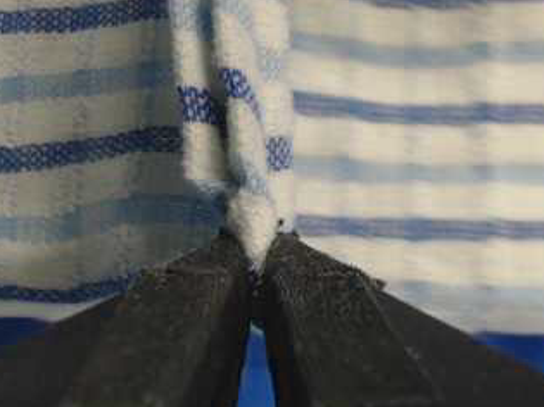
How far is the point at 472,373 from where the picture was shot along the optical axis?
101mm

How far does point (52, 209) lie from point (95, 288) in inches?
0.58

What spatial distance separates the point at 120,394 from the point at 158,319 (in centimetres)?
1.7

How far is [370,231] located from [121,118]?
0.04m

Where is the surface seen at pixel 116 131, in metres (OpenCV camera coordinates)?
(-0.025, -0.012, 0.177)

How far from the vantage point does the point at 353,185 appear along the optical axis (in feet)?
0.59

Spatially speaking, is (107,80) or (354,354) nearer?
(354,354)

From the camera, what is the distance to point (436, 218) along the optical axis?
0.593 feet

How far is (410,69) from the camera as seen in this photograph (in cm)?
19.0

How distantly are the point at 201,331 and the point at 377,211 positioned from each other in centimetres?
7.7

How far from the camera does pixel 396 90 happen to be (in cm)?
18.9

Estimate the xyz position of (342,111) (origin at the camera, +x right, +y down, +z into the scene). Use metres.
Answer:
(0.012, -0.015, 0.184)

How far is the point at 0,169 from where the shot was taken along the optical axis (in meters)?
0.17

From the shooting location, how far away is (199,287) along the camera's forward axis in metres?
0.12

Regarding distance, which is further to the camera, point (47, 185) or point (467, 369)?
point (47, 185)

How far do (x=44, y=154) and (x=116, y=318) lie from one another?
72 mm

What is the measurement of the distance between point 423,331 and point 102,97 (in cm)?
8.6

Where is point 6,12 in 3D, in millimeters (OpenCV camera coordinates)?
(-44, -32, 181)

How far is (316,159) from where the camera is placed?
0.18 metres

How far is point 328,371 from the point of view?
0.315ft

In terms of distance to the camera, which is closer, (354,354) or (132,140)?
(354,354)
